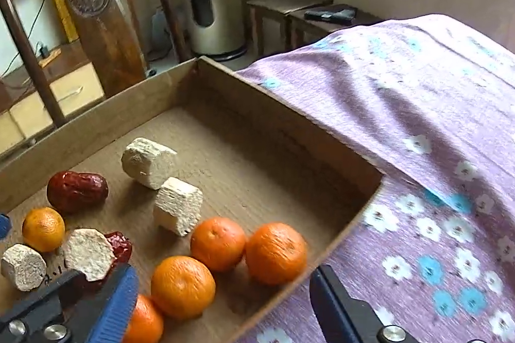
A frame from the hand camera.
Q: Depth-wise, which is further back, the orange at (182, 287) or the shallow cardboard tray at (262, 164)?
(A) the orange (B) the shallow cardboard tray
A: B
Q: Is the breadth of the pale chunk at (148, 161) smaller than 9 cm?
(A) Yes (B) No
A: A
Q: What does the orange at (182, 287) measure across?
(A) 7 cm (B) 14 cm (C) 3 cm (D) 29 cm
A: C
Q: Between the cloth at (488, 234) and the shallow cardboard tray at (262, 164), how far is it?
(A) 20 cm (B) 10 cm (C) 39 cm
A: A
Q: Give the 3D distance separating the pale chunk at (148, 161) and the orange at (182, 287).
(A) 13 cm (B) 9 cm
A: B
